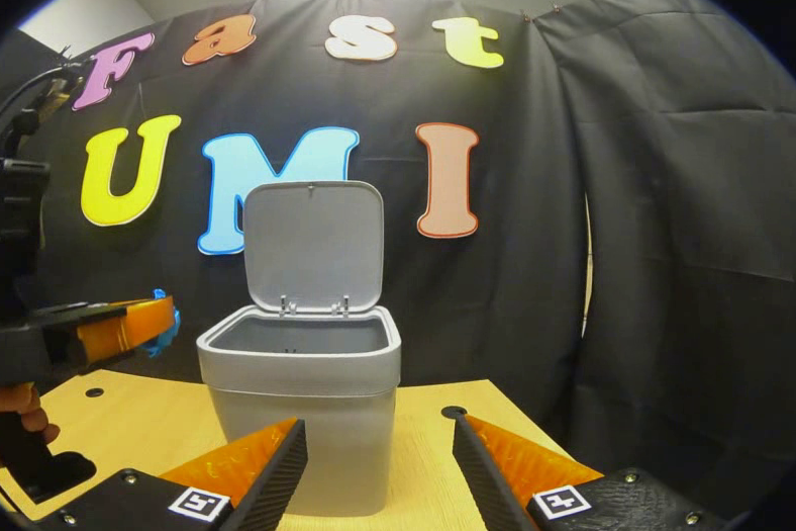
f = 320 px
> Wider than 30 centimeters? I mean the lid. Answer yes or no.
No
